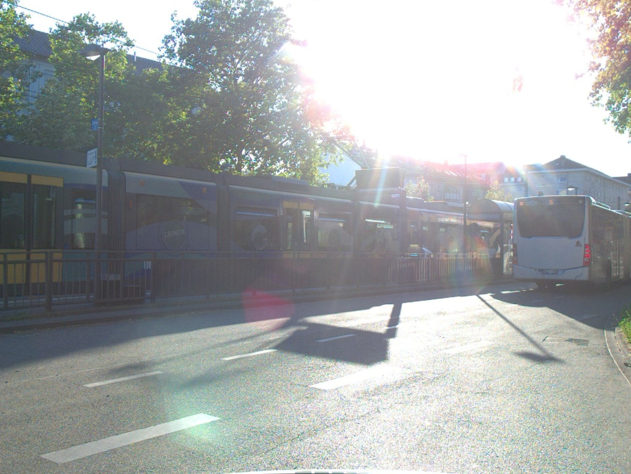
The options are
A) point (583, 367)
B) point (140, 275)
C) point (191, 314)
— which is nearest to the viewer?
point (583, 367)

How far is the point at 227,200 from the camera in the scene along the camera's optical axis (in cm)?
1743

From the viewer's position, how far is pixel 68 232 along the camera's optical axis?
13.6 meters

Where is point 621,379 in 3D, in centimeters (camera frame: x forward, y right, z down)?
(743, 355, 158)

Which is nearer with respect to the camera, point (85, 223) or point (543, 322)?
point (543, 322)

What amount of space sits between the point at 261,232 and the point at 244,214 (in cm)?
85

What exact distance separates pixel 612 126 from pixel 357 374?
2008cm

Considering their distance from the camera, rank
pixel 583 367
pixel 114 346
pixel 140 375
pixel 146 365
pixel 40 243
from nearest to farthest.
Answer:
pixel 140 375
pixel 146 365
pixel 583 367
pixel 114 346
pixel 40 243

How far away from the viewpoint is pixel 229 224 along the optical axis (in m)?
17.7

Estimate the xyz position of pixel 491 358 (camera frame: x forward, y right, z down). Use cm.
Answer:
(850, 234, 154)

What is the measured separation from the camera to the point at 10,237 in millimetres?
12622

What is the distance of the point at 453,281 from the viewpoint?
22.4m

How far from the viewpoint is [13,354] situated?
26.8ft

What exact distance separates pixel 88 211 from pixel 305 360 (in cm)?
806

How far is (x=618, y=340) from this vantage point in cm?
1041

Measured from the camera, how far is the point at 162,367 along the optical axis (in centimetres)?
744

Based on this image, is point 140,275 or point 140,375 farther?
point 140,275

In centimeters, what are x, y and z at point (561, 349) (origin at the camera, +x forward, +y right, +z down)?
(934, 359, 156)

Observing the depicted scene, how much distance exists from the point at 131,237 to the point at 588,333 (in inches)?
392

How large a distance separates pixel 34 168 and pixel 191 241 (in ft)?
14.7

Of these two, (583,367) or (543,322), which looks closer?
(583,367)

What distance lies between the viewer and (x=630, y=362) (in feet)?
27.5

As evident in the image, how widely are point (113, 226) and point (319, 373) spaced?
8.77 m
